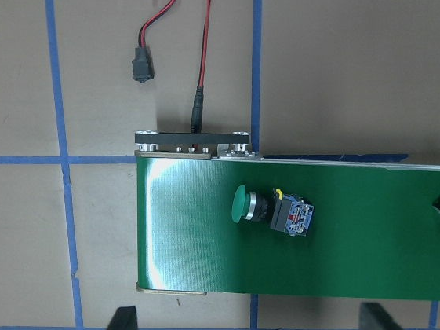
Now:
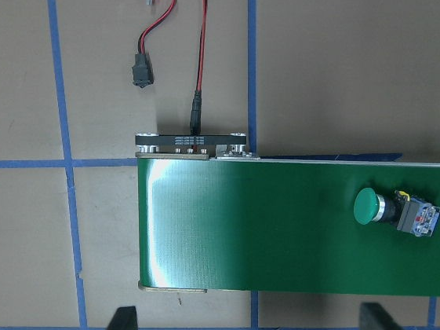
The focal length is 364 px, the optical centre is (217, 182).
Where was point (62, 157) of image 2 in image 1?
[58, 153]
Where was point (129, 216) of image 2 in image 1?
[127, 215]
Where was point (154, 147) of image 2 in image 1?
[154, 145]
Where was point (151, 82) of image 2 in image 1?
[152, 77]
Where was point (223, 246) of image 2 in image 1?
[223, 248]
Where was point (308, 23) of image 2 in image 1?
[315, 18]
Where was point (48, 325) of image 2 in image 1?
[43, 325]
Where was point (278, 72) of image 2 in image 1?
[283, 69]
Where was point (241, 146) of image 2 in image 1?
[244, 145]
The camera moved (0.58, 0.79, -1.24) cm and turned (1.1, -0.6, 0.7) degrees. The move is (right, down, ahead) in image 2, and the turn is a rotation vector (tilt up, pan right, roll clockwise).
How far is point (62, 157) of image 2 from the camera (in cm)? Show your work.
Same point in image 1: (58, 153)
Lens distortion: small
Without the rotation = (58, 153) rotated by (-1.1, 0.6, -0.7) degrees = (62, 162)
Shift in y = 162 − 157 = 5 px, too small to triangulate
Depth ≈ 47.4 cm
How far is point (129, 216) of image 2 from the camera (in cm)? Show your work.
Same point in image 1: (127, 215)
Lens distortion: small
Without the rotation = (127, 215) rotated by (-1.1, 0.6, -0.7) degrees = (131, 223)
Shift in y = 223 − 216 = 7 px, too small to triangulate
Depth ≈ 48.6 cm
